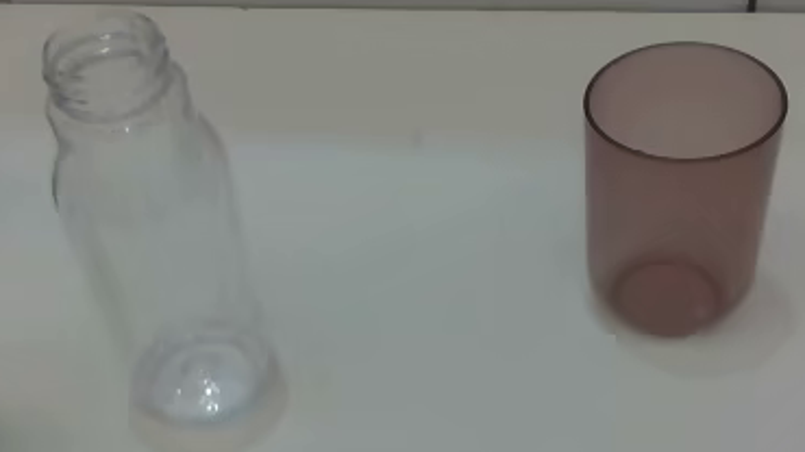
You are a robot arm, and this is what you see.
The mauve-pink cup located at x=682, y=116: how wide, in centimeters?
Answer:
6.2 cm, roughly.
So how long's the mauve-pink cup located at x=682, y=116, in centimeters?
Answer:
close to 11.1 cm
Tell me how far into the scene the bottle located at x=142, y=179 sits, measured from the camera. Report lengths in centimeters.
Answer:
The bottle located at x=142, y=179 sits about 41.8 cm away.
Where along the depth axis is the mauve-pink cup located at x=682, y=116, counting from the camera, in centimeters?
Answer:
Estimated at 51.2 cm.
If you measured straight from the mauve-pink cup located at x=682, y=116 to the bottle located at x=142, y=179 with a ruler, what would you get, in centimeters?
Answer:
Somewhere around 22.0 cm.
